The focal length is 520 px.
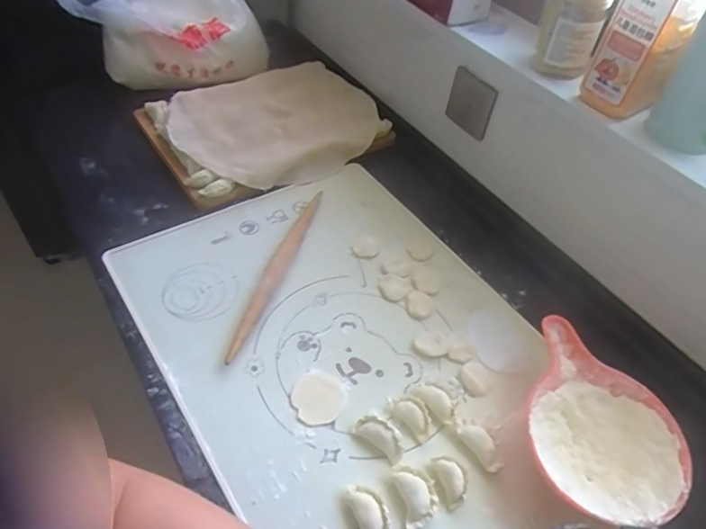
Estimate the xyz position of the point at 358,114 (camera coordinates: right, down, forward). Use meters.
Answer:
(0.011, -0.290, 1.010)

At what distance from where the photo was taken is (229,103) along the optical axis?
940 millimetres

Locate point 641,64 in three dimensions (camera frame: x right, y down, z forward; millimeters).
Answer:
(341, -237, 616)

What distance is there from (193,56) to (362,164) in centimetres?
39.3

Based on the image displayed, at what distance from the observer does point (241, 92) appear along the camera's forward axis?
96.5cm

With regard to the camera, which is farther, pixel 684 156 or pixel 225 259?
pixel 225 259

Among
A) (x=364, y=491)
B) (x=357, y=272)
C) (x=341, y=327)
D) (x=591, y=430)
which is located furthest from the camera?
(x=357, y=272)

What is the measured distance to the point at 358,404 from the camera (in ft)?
2.047

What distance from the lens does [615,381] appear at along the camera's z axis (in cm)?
60.9

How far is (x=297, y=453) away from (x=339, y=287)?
0.250 metres

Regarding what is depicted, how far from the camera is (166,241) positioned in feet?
2.593

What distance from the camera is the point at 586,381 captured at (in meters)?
0.612

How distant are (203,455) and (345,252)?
13.93 inches

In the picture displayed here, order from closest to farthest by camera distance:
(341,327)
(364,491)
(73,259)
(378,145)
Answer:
1. (364,491)
2. (341,327)
3. (378,145)
4. (73,259)

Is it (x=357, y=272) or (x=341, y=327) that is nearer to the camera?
(x=341, y=327)

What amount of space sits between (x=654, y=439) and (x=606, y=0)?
0.534m

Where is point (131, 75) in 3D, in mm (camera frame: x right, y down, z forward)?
(-460, -395, 1086)

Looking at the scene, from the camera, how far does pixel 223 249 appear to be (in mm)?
795

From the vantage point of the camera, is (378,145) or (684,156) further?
(378,145)

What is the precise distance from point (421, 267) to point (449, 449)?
10.92 inches

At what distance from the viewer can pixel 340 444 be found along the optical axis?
0.588m

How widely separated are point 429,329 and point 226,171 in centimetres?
43.2

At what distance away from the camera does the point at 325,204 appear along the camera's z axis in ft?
2.887
